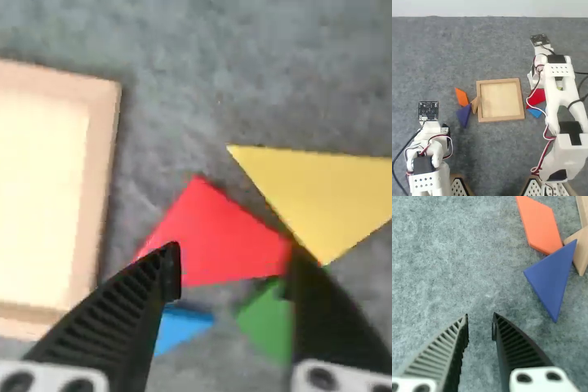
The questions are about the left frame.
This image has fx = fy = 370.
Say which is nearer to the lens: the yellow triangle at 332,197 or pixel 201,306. yellow triangle at 332,197
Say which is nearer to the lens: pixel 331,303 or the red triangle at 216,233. pixel 331,303
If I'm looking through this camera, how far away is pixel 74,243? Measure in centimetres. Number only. 17.0
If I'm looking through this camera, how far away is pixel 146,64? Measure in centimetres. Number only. 15.3
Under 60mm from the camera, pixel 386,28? No.
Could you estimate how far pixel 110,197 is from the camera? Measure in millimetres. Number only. 167
